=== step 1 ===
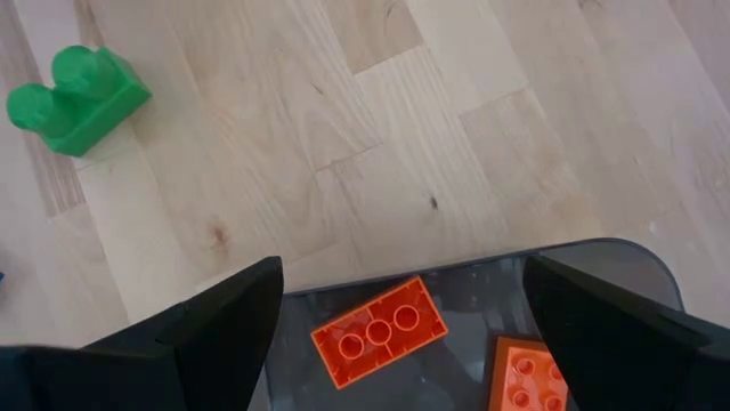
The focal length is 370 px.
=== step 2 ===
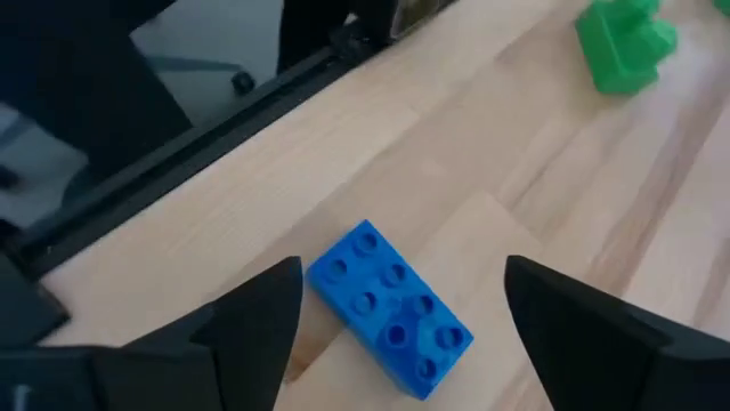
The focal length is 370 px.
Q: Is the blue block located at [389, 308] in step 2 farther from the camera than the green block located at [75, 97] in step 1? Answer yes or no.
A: No
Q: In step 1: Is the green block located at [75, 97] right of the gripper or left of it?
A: left
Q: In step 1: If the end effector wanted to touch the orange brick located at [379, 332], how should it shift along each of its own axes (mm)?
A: left 4, down 68, forward 57
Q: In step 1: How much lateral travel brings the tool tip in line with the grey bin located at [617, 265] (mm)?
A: right 129
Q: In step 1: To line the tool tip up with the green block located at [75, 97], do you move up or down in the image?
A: up
